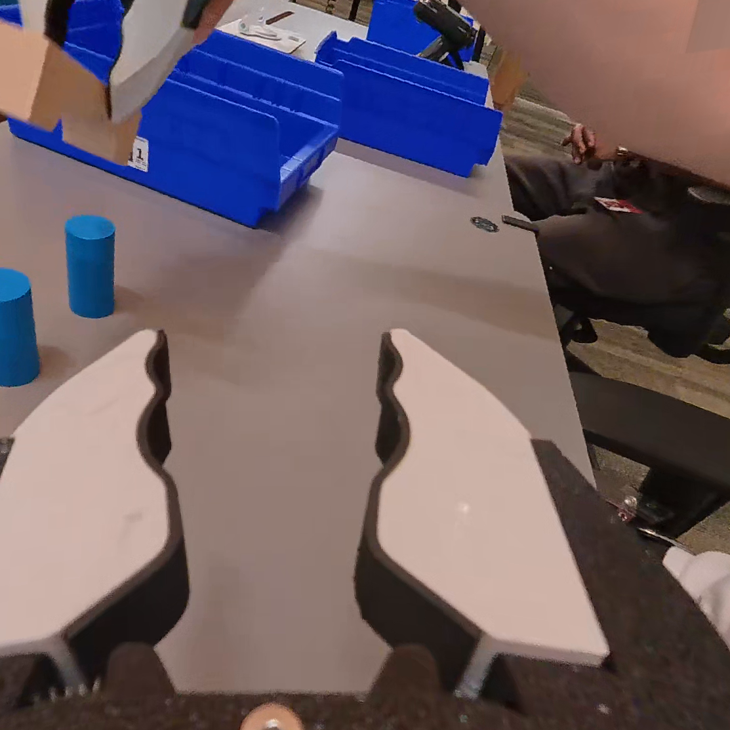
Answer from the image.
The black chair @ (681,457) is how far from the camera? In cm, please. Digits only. 49.4
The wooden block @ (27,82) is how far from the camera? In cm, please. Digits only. 18.1
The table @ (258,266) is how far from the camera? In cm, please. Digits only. 44.2
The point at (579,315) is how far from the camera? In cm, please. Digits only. 135.6
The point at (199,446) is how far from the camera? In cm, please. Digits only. 28.6
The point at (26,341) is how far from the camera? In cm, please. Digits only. 26.0
